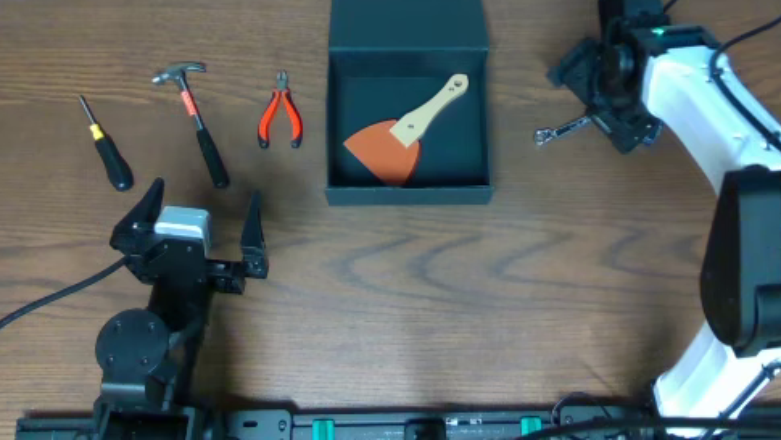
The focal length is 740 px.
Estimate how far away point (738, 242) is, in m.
0.48
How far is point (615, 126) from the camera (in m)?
0.83
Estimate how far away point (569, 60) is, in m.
0.86
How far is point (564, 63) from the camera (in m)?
0.86
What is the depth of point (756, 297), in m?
0.48
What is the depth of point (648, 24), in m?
0.72
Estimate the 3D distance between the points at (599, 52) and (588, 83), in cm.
3.8
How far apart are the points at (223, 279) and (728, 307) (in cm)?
43.8
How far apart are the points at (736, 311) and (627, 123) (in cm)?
37.0
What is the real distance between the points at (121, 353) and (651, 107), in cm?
48.7
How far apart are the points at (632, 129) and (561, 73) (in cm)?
10.5
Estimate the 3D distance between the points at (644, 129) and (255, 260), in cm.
46.4
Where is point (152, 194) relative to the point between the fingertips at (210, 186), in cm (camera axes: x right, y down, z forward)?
-5.0, 0.7, -2.7
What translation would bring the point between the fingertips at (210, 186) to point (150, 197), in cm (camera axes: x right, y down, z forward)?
-5.0, 1.0, -3.1
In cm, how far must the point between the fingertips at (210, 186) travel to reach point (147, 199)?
6.3
